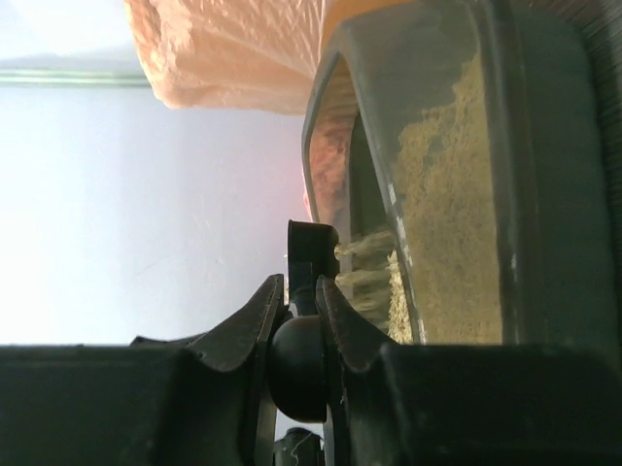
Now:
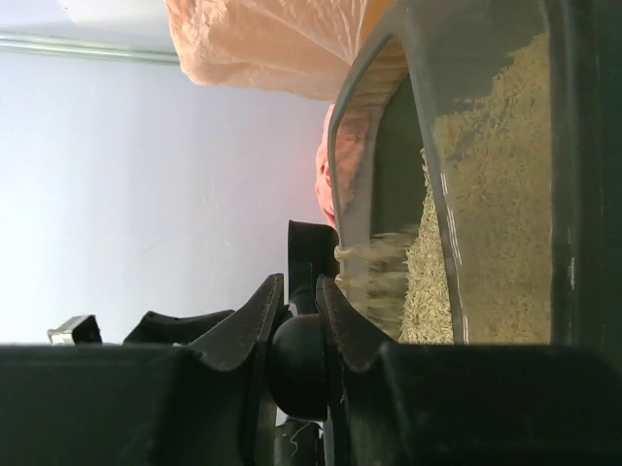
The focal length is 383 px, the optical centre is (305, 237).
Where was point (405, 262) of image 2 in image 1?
[388, 268]
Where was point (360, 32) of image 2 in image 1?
[320, 49]
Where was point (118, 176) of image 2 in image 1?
[107, 200]
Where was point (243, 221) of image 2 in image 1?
[234, 237]
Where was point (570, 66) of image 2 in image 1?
[498, 75]
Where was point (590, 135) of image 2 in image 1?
[522, 138]
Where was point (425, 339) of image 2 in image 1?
[410, 342]
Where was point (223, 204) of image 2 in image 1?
[213, 221]
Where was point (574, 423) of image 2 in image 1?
on the gripper
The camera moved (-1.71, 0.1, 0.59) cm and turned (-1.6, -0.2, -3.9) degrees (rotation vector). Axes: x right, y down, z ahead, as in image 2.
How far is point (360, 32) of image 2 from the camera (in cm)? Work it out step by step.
In image 1: (320, 49)
Lens distortion: small
Corrected for the turn = (320, 49) rotated by (1.6, 0.2, 3.9) degrees = (335, 37)
Disparity in x = 335 - 360 = -25 px
Pixels from centre = 335 - 305 = 30 px
Depth = (focal length * move right - pixels from centre * move ahead) / disparity = (383 * (-1.71) - 30 * 0.59) / (-25) = (-654.93 - 17.7) / (-25) = -672.63 / (-25) = 26.9 cm
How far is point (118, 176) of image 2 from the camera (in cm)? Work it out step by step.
In image 1: (107, 200)
Lens distortion: small
Corrected for the turn = (107, 200) rotated by (1.6, 0.2, 3.9) degrees = (111, 176)
Disparity in x = 111 - 118 = -7 px, too small to triangulate
Estimated depth ≈ 85.3 cm
